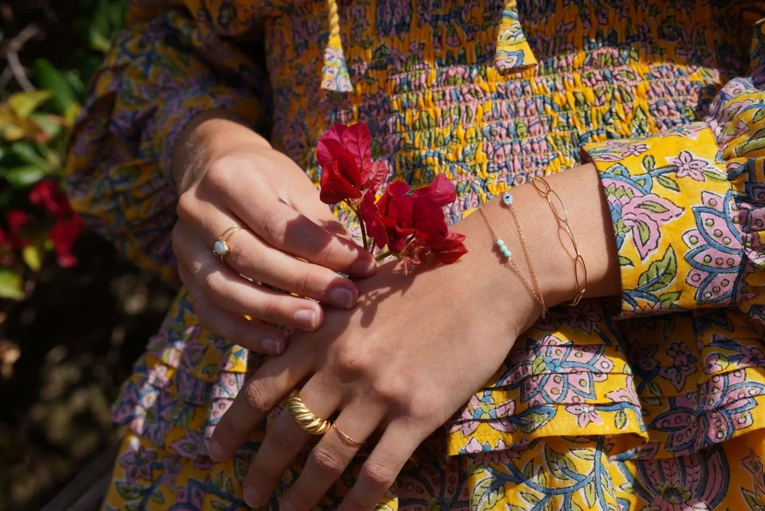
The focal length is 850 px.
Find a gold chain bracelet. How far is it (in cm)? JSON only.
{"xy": [567, 229], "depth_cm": 36.9}
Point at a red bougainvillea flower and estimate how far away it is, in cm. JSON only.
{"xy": [414, 221], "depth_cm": 34.9}
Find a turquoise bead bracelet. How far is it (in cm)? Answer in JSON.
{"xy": [509, 253], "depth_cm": 36.7}
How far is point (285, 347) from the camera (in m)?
0.391
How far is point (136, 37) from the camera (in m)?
0.529
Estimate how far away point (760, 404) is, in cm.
35.4
